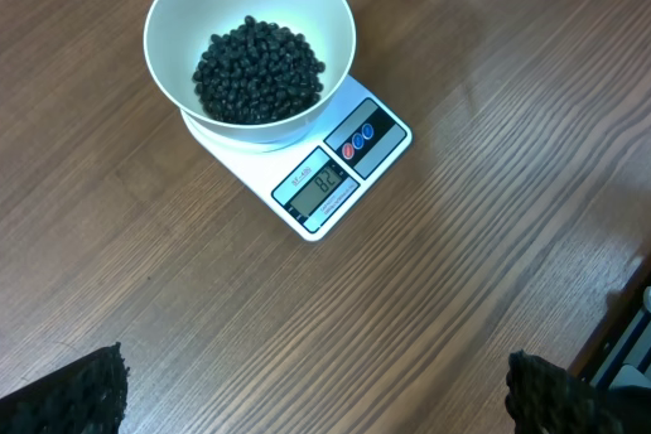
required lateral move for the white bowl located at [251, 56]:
left
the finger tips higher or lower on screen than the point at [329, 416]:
higher
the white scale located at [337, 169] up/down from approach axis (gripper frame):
down by 49 mm
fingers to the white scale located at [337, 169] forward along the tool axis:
300 mm
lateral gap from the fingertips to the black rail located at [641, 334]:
right by 298 mm
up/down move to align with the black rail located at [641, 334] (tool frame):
down by 187 mm
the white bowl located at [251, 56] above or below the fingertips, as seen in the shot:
above
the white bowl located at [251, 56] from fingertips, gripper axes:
left by 68 mm, up by 49 mm and forward by 331 mm
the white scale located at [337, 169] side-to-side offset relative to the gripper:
right by 11 mm
